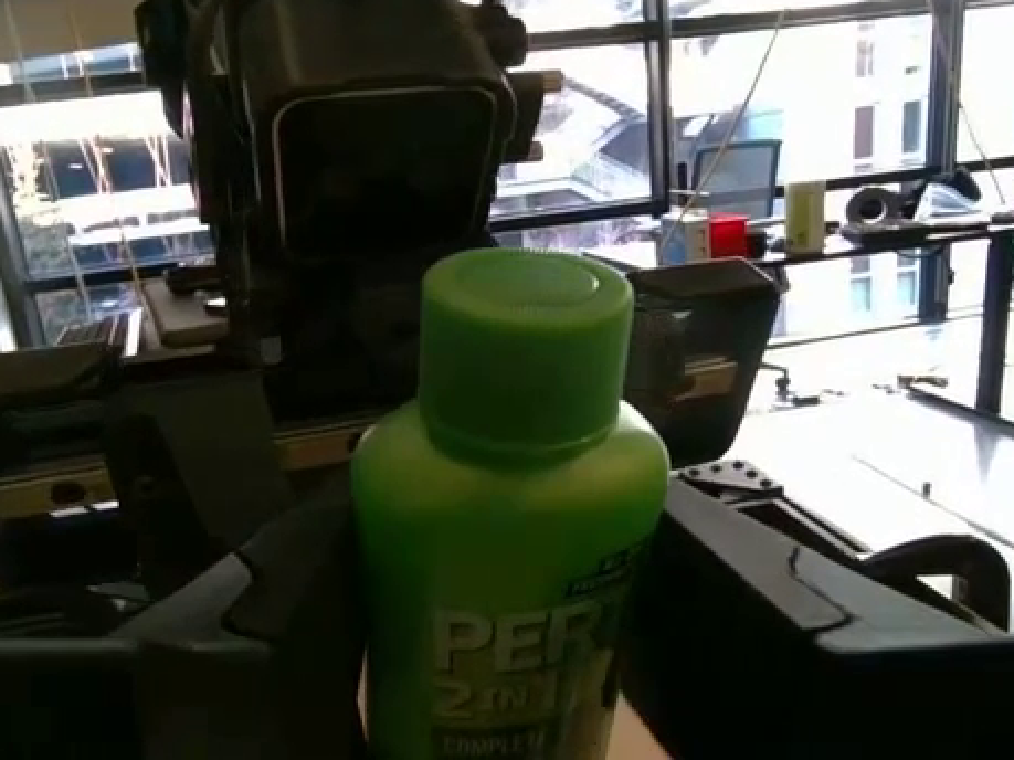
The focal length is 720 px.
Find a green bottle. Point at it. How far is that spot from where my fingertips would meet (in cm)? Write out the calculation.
Where the fingertips would meet: at (504, 483), depth ≈ 10.9 cm
Green bottle: at (511, 471), depth ≈ 7.4 cm
Forward = object depth − fingertip depth = 7.4 − 10.9 = -3.5 cm
Right of the fingertips ≈ -0.3 cm
Down from the fingertips ≈ -0.7 cm
Total distance = √(forward² + right² + down²) = √((-3.5)² + (-0.3)² + (-0.7)²) = 3.6 cm
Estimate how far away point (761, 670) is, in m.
0.07
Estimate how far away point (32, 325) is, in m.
3.28
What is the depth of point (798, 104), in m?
3.43
